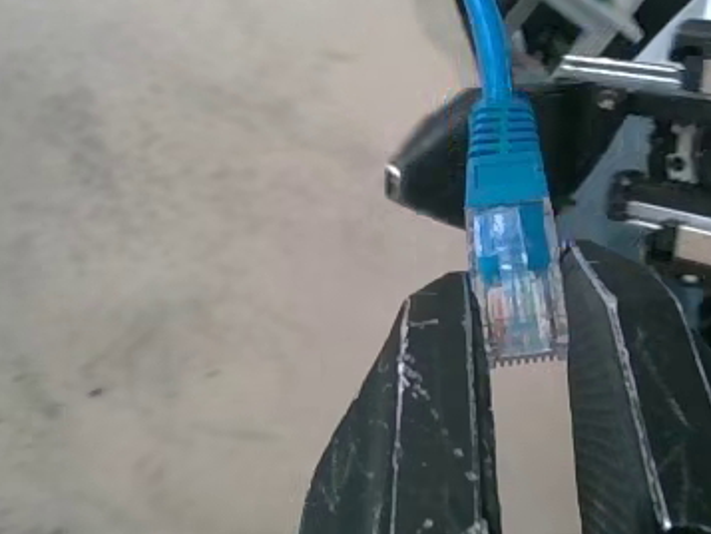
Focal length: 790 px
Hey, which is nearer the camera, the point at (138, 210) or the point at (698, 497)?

the point at (698, 497)

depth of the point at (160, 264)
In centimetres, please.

23.4 centimetres

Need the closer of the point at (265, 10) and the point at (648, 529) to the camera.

the point at (648, 529)

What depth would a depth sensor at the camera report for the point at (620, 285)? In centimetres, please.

8.2 centimetres

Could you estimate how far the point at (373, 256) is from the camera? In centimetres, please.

29.2 centimetres

